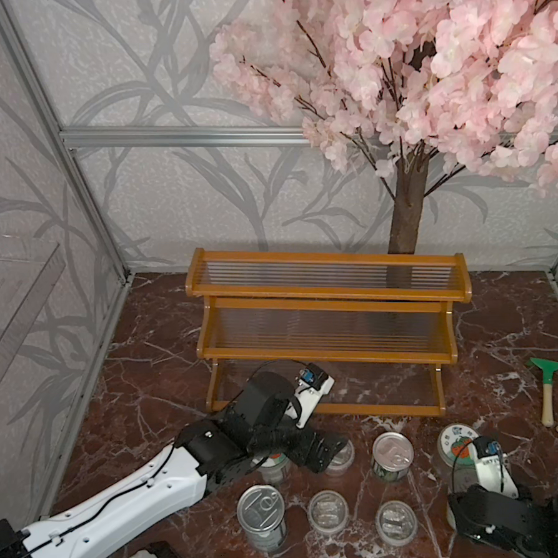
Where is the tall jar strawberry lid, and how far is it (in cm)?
(279, 469), 82.4 cm
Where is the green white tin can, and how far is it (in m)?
(262, 510), 0.735 m
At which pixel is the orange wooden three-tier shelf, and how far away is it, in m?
(379, 325), 1.130 m
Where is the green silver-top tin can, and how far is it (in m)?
(392, 452), 0.854 m
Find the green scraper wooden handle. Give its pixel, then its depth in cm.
(549, 368), 99.9 cm
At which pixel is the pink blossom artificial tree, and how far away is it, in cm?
(455, 54), 46.7 cm
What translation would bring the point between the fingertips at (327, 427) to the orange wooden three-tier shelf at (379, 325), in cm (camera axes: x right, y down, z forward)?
13.3, -16.3, 34.0
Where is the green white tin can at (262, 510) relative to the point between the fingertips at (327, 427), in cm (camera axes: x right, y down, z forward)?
-10.6, 11.9, -5.5
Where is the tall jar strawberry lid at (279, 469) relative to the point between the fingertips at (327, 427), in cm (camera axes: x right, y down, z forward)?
-8.7, 8.5, 3.4
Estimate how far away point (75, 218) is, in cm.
106.6
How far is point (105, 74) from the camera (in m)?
0.883
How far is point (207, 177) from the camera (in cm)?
105.7
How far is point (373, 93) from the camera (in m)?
0.571
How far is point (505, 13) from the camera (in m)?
0.448
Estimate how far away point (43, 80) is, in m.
0.876
